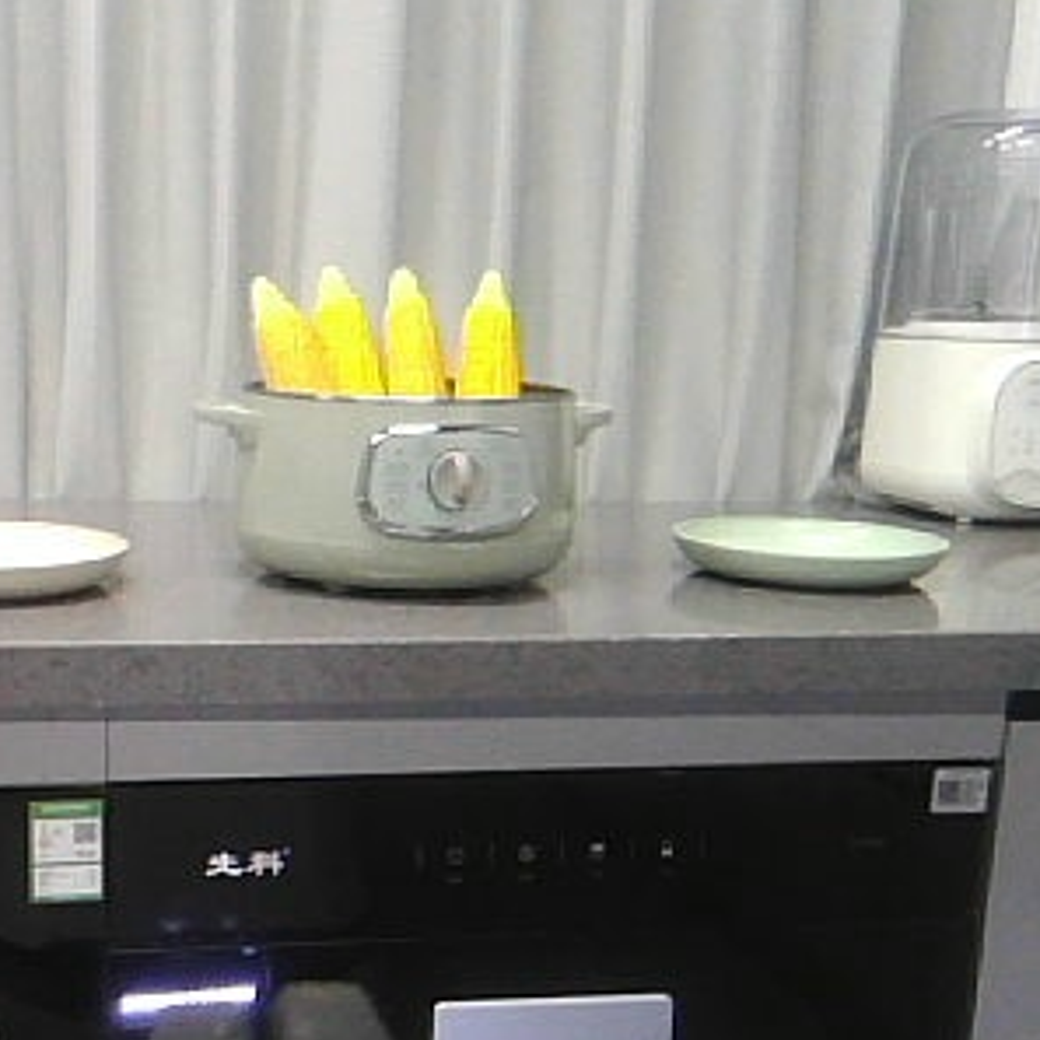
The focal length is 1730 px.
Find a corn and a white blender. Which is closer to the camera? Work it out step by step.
Corn: at (414, 341), depth ≈ 130.3 cm
White blender: at (1006, 404), depth ≈ 153.5 cm
Compare the depths: 130.3 < 153.5
Closer: corn
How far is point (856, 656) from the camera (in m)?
1.101
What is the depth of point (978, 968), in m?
1.183
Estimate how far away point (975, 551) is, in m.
1.433
